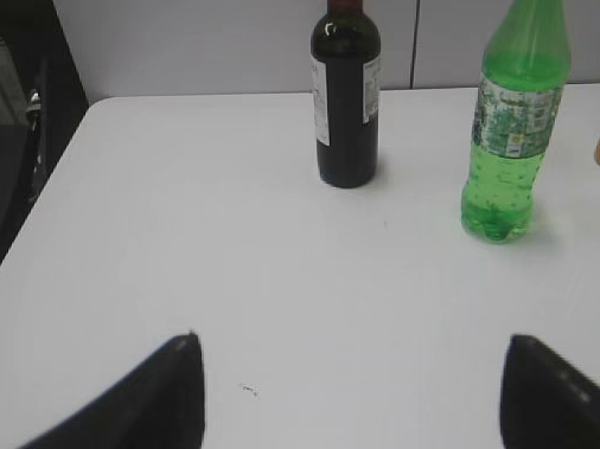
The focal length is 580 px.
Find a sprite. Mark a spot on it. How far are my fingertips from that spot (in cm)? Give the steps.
Where the fingertips would meet: at (351, 380), depth ≈ 12.0 cm
Sprite: at (509, 111), depth ≈ 41.5 cm
Ahead = object depth - fingertip depth = 41.5 - 12.0 = 29.5 cm
Right of the fingertips ≈ 11.8 cm
Down from the fingertips ≈ -11.2 cm
Straight-line distance = √(ahead² + right² + down²) = √(29.5² + 11.8² + (-11.2)²) = 33.7 cm
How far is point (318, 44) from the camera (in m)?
0.467
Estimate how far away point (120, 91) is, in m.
0.677
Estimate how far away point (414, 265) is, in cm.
46.7
